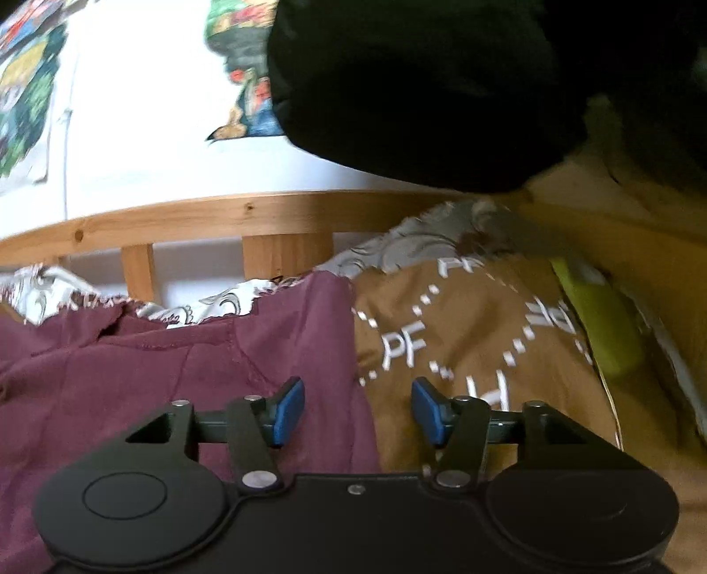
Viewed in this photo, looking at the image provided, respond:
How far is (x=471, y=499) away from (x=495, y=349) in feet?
0.45

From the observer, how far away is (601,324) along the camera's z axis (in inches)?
7.27

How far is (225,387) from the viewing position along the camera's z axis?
21.7cm

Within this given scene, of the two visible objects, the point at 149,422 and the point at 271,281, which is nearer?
the point at 149,422

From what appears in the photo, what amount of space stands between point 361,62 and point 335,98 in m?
0.03

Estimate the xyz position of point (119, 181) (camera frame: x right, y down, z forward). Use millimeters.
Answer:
(-391, -203, 410)

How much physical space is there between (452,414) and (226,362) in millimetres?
187

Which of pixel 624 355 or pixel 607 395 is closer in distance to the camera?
pixel 607 395

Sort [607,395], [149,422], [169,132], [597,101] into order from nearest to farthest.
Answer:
[149,422]
[607,395]
[597,101]
[169,132]

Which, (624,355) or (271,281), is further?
(271,281)

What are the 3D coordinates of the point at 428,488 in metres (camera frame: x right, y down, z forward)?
(0.013, 0.034, 0.054)

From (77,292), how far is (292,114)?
0.44 meters

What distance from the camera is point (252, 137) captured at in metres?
0.43

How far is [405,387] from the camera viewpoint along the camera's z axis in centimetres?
19.1

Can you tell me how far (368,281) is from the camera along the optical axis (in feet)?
0.79

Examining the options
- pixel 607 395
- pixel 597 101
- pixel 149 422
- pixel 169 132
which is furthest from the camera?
pixel 169 132

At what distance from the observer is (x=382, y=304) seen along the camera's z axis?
22.5cm

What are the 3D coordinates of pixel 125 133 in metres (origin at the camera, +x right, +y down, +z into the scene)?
(-0.382, -0.281, 0.388)

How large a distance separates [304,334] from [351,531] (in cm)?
18.9

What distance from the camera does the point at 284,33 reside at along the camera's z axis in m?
0.17

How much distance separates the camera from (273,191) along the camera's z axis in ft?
1.36

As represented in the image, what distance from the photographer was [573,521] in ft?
0.12

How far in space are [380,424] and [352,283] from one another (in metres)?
0.11
